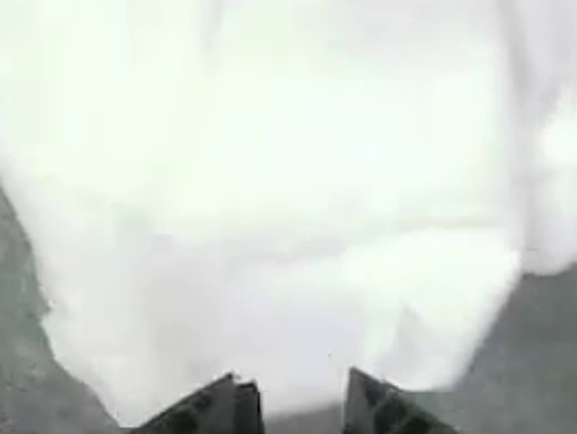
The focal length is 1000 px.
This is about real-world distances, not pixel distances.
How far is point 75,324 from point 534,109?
100 mm

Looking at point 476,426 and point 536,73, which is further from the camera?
point 476,426

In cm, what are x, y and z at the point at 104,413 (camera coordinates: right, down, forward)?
(-4.0, 4.2, 21.4)

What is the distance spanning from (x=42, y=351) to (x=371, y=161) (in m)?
0.081

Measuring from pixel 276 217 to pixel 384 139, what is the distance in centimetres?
2.6

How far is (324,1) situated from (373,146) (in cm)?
2.7

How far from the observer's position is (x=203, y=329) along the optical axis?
20.2 cm

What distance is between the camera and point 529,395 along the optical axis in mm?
199

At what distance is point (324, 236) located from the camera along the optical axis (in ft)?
0.621

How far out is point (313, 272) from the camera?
19.3 cm

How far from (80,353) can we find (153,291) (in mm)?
23

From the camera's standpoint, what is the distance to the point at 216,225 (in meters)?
0.191

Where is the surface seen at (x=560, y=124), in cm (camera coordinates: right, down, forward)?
(4.7, -1.6, 17.4)

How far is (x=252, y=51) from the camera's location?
0.576ft

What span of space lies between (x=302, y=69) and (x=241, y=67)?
0.036 ft

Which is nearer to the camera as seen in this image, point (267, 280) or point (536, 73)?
point (536, 73)

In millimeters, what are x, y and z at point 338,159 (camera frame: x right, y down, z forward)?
(9, -10, 182)

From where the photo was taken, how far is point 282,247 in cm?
19.1

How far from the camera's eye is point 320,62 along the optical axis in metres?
0.175

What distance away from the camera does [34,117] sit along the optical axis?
7.33 inches
